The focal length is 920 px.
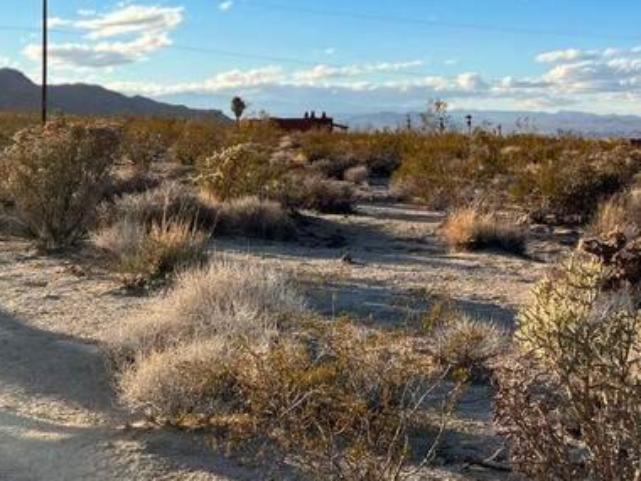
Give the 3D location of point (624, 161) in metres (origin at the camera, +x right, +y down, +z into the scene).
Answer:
(6.76, -1.77, 20.03)

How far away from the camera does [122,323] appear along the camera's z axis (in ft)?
28.9

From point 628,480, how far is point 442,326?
3.69 metres

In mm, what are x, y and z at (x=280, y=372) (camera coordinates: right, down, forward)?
(-240, 800, 5783)

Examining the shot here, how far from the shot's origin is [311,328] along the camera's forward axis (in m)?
7.82

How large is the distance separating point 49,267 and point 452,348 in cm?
647

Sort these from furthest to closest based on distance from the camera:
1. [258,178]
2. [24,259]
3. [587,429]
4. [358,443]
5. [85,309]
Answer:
[258,178] → [24,259] → [85,309] → [358,443] → [587,429]

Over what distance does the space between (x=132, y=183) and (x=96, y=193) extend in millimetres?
4000

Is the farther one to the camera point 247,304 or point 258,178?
point 258,178

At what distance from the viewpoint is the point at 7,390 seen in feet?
24.0

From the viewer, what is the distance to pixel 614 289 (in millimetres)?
9948

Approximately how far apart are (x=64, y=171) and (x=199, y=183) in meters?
3.79

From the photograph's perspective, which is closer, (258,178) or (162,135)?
(258,178)

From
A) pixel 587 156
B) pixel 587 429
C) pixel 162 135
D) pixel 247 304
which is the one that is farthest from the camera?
pixel 162 135

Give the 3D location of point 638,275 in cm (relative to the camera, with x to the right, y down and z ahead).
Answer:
(353, 38, 1013)

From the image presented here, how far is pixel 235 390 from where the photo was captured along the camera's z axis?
6565 mm

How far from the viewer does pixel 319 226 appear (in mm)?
16517

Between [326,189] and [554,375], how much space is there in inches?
570

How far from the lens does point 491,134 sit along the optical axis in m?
28.5

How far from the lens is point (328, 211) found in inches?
724

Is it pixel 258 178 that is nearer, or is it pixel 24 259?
pixel 24 259

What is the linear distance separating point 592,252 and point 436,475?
5855 mm

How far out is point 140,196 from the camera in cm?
1506
